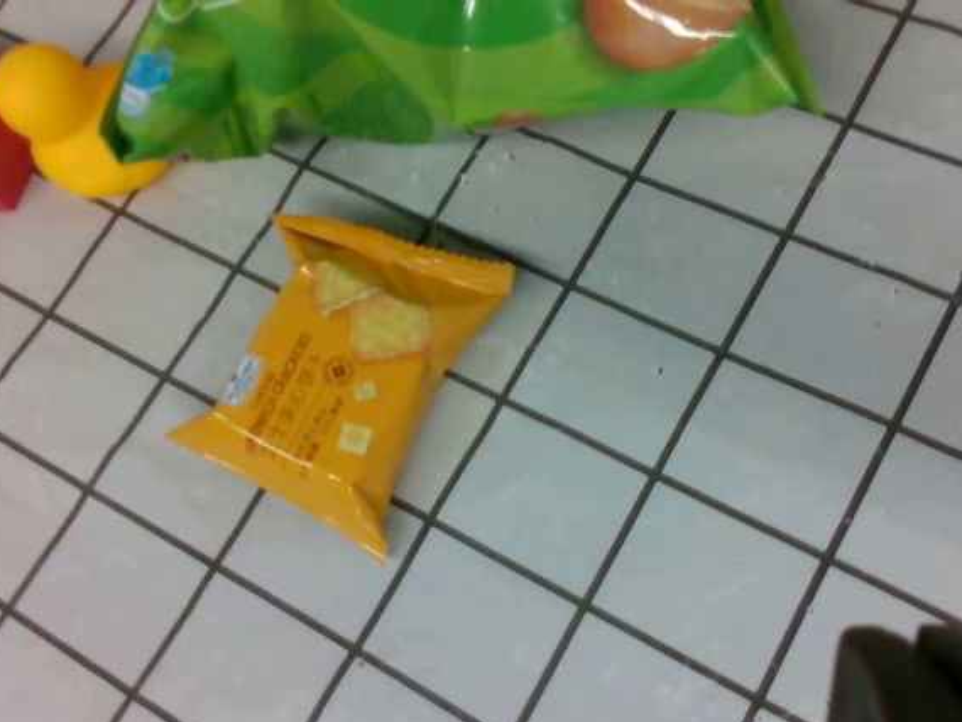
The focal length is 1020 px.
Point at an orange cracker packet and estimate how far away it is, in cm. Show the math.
Pixel: (330, 389)
Endpoints: (278, 494), (397, 240)
Size in pixels = sqrt((397 - 278)^2 + (494 - 240)^2) = 280 px
Real size: about 7.6 cm
Depth = focal length * real size / size in pixels = 1020 * 7.6 / 280 = 27.7 cm
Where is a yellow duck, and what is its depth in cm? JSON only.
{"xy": [49, 97], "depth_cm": 30.4}
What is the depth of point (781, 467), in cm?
26.5
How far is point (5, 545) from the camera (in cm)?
29.4
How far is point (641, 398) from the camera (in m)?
0.277
